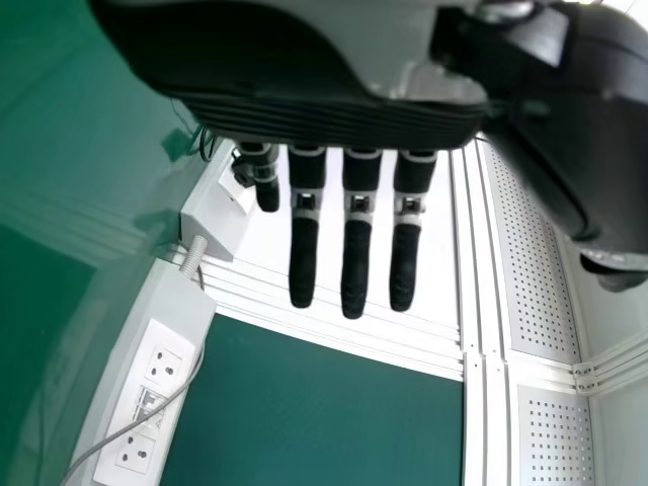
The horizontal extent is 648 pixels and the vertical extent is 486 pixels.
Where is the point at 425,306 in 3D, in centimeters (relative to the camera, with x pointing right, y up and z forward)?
(13.9, -11.1, 58.0)

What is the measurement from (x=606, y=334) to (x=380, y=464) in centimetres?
50.7

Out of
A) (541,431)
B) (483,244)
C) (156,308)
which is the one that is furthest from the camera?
(483,244)

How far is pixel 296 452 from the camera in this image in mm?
384

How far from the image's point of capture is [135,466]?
0.294 m

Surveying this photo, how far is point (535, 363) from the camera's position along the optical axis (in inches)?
22.96

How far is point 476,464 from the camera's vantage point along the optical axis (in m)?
0.438

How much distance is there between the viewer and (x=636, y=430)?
478 millimetres

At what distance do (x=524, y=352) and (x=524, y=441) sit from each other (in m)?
0.152

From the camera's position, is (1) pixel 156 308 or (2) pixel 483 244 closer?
(1) pixel 156 308

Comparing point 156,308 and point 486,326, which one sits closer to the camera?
point 156,308

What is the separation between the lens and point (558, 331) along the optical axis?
25.74 inches

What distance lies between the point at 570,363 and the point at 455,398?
0.950ft

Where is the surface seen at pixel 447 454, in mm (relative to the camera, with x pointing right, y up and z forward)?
(144, -279, 441)

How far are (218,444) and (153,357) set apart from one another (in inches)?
4.37

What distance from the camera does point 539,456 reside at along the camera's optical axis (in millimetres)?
484

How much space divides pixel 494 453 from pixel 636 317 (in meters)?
0.367

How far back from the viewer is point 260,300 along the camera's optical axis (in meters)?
0.489

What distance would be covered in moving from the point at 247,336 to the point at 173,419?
0.437ft

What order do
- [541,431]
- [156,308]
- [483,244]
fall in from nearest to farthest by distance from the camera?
1. [156,308]
2. [541,431]
3. [483,244]

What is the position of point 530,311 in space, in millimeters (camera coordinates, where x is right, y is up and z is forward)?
(354, -142, 654)

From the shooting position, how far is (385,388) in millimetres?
469

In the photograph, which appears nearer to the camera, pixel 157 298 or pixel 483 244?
pixel 157 298
